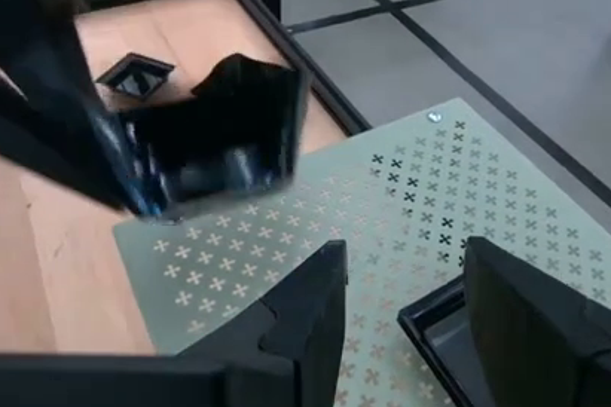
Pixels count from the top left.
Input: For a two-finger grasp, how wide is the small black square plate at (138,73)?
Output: Maybe 5.8 centimetres.
